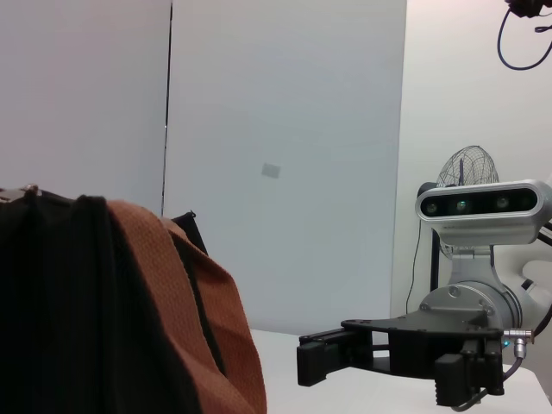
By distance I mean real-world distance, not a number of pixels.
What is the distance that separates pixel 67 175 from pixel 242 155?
0.280 meters

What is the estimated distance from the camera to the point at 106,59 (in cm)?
75.8

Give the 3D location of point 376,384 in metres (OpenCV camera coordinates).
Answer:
(0.125, 0.206, 0.621)

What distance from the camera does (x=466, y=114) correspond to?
238.0 cm

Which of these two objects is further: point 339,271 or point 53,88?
point 339,271

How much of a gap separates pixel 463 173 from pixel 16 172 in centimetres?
211.6

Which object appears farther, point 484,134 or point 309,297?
point 484,134

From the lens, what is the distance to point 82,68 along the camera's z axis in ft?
2.347

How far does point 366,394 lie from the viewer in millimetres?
592

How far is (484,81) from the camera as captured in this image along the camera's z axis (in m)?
2.348

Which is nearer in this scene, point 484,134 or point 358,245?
point 358,245

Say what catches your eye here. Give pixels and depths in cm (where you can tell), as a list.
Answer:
- bag (70, 302)
- fan (466, 168): 238.2 cm

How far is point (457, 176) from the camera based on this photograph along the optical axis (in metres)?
2.393

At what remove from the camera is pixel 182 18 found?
896 millimetres

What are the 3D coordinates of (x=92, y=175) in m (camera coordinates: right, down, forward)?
(-0.251, -0.048, 0.748)

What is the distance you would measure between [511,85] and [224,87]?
1855mm

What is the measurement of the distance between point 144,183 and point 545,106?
6.598 feet

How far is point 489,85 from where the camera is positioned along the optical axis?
2341mm
